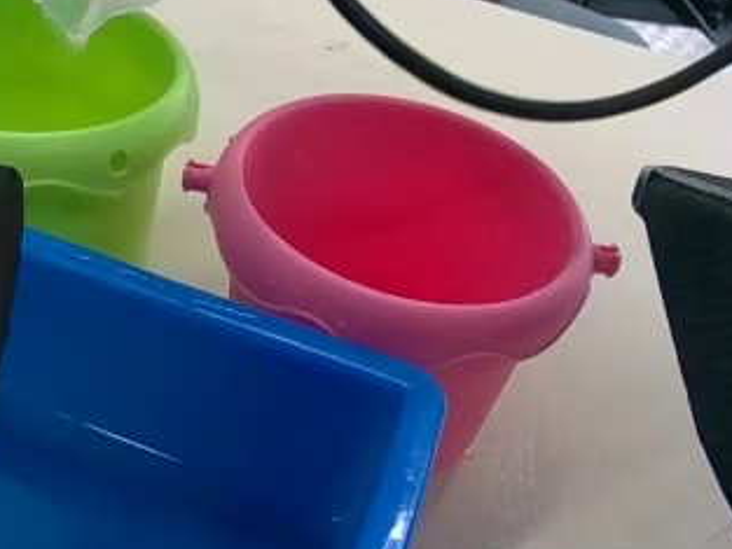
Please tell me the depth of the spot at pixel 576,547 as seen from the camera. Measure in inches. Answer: 12.2 in.
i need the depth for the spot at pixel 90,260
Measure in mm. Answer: 244 mm.
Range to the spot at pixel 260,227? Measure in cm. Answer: 25.2 cm.
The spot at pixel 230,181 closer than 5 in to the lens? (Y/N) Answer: N.
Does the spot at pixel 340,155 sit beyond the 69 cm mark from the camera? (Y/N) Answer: N.
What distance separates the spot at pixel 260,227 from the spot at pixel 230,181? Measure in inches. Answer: 0.8 in.
